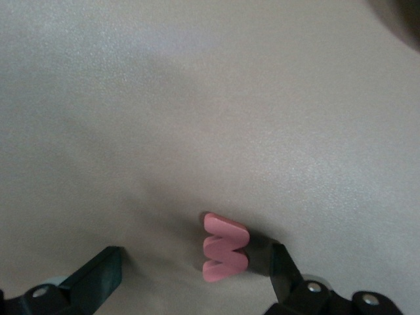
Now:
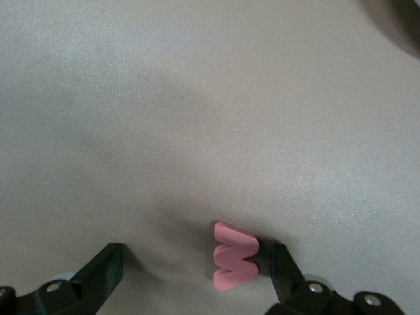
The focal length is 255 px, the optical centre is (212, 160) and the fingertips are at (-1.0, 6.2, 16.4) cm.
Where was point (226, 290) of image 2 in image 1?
[215, 281]
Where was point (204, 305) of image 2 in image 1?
[193, 296]
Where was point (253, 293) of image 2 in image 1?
[242, 283]
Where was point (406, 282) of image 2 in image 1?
[390, 271]
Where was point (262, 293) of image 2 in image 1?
[251, 283]
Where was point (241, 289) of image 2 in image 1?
[231, 280]
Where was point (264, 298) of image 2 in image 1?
[253, 289]
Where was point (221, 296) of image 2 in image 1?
[210, 287]
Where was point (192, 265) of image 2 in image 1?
[180, 257]
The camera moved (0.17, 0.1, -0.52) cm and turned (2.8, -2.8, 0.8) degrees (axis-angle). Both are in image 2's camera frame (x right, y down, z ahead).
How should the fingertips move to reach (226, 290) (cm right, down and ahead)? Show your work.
In image 1: (215, 281)
Lens distortion: small
Without the rotation = (215, 281) rotated by (-2.8, 2.8, -0.8) degrees = (230, 297)
Shift in y = 297 - 290 = 7 px, too small to triangulate
Depth ≈ 14.5 cm
Right of the camera = (x - centre x) × depth / focal length = (226 - 212) × 14.5 / 255 = 0.8 cm
Down from the camera = (y - centre y) × depth / focal length = (290 - 160) × 14.5 / 255 = 7.4 cm
Offset = (right, down, depth) - fingertips = (0.8, 7.4, 14.5) - (-1.0, 6.2, 16.4) = (1.8, 1.2, -1.9) cm
Would closing now pinch that exact spot? maybe
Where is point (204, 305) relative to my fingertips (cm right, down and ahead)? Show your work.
In image 1: (193, 296)
Lens distortion: small
Without the rotation = (193, 296) rotated by (-2.8, 2.8, -0.8) degrees = (207, 312)
Shift in y = 312 - 305 = 7 px, too small to triangulate
Depth ≈ 14.5 cm
Right of the camera = (x - centre x) × depth / focal length = (204 - 212) × 14.5 / 255 = -0.5 cm
Down from the camera = (y - centre y) × depth / focal length = (305 - 160) × 14.5 / 255 = 8.2 cm
Offset = (right, down, depth) - fingertips = (-0.5, 8.2, 14.5) - (-1.0, 6.2, 16.4) = (0.5, 2.0, -1.9) cm
Would closing now pinch that exact spot? no
